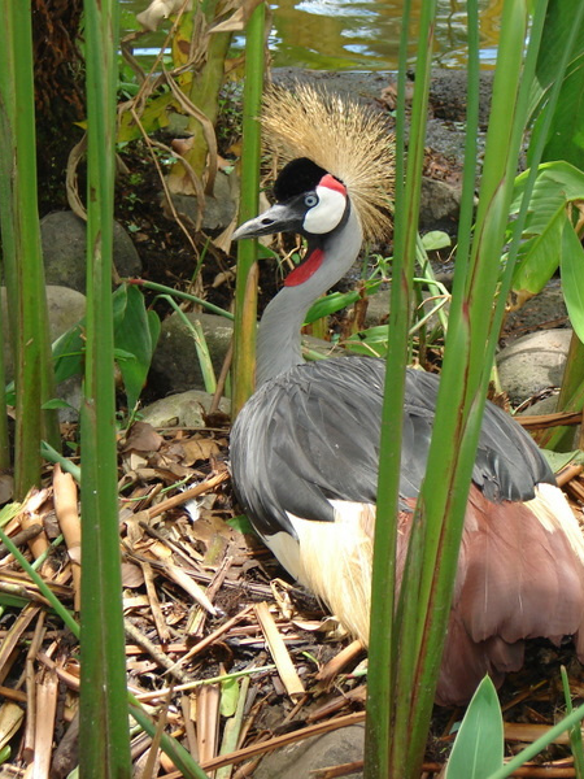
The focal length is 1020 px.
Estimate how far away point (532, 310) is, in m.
4.883
